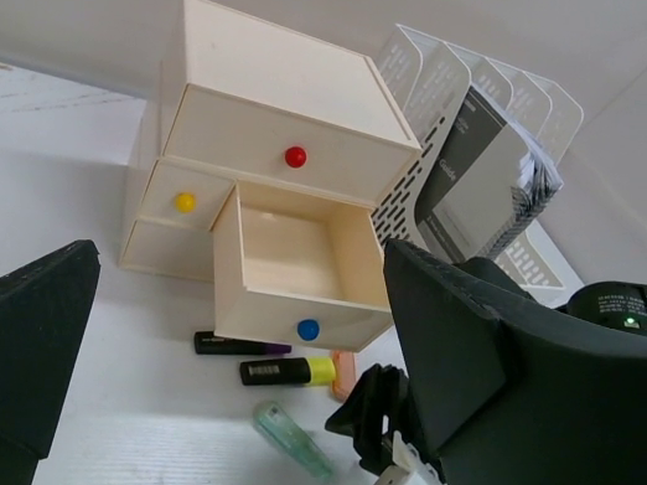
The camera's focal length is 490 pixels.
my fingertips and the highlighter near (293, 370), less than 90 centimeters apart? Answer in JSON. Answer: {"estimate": true}
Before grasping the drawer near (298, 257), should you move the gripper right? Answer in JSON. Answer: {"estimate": true}
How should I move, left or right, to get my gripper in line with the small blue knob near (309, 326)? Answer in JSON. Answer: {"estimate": "right"}
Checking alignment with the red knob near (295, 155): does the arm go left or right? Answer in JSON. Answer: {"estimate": "right"}
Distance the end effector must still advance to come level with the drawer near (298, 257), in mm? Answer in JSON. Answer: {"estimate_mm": 191}
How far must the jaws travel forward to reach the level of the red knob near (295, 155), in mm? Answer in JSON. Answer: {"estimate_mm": 214}
